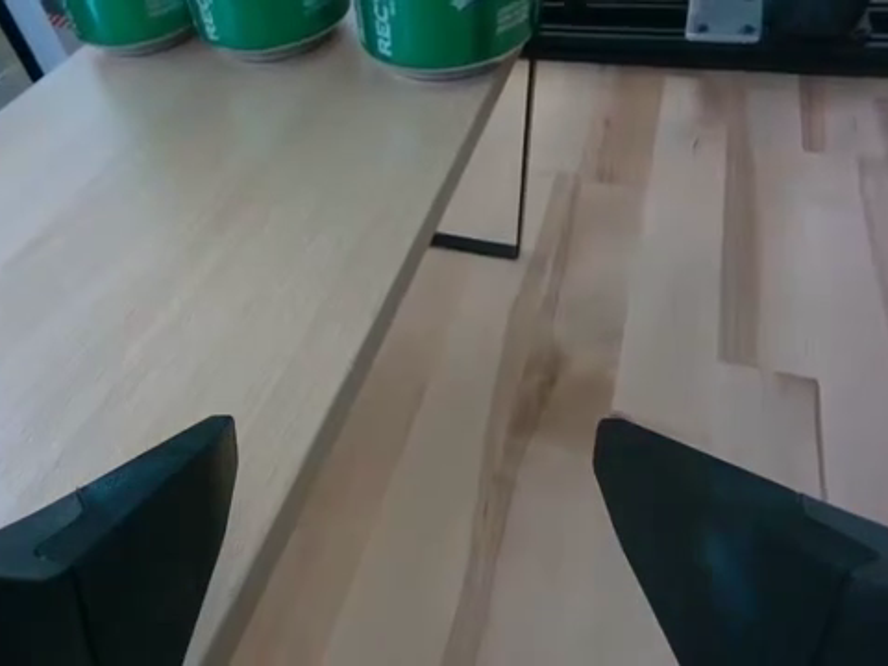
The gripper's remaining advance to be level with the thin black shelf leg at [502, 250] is 10 in.
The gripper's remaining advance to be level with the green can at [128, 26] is 7 in.
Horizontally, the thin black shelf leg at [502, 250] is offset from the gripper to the right.
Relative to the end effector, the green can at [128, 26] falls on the left.
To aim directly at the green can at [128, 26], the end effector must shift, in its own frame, up.
